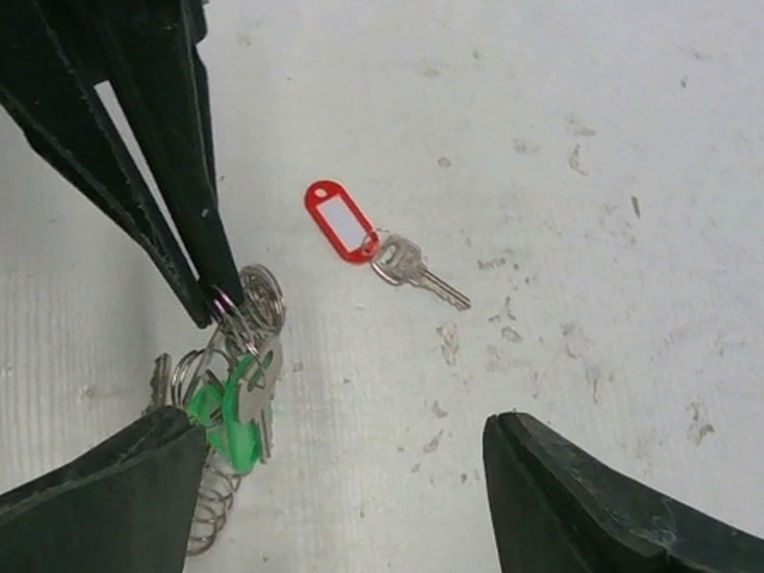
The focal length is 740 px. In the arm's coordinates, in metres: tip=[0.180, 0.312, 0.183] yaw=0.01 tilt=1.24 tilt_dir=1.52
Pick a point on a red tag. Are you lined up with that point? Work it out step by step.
Red tag: pixel (341, 220)
Where the gripper would land if lowered straight down: (276, 530)
Error right in the image ~ 0.028 m
Error up in the image ~ 0.151 m
Image right, in the arm's axes = (cos(yaw), sin(yaw)) = (cos(0.01), sin(0.01)) = (1.000, 0.010)
Image up, in the arm's axes = (-sin(yaw), cos(yaw)) = (-0.010, 1.000)
Move = error right * image right + error up * image up = 0.028 * (1.000, 0.010) + 0.151 * (-0.010, 1.000) = (0.026, 0.151) m
New position = tip + move = (0.180, 0.312) + (0.026, 0.151) = (0.206, 0.463) m
Length of the move = sqrt(0.026**2 + 0.151**2) = 0.153 m
Lined up (within 0.02 m)? 0.153 >= 0.02, so no
